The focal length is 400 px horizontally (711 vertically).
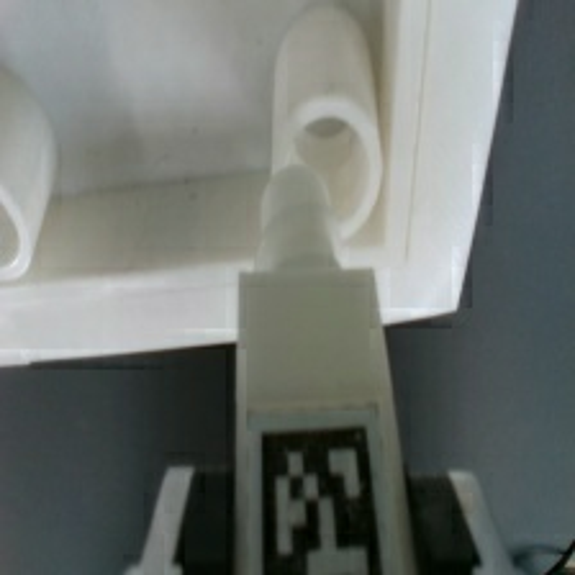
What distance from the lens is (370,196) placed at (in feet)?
0.414

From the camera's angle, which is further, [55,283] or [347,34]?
[55,283]

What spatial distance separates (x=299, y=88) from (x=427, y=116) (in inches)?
1.43

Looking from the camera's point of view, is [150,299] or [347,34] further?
[150,299]

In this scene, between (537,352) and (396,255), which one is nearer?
(396,255)

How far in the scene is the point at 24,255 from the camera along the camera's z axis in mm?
141

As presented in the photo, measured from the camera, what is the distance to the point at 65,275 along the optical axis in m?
0.148

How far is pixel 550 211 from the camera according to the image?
0.555ft

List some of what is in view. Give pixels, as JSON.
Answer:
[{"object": "raised round socket", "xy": [329, 124]}]

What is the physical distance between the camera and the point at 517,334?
0.208 meters

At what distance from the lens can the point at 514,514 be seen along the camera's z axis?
0.306 m

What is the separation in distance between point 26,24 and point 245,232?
3.12 inches

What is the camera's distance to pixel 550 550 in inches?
13.36

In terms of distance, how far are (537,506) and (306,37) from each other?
0.285 meters

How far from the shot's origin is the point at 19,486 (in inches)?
11.57

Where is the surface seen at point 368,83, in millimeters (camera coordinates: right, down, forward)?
(23, -33, 121)

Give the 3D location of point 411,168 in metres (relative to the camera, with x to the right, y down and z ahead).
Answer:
(0.036, -0.020, 0.123)
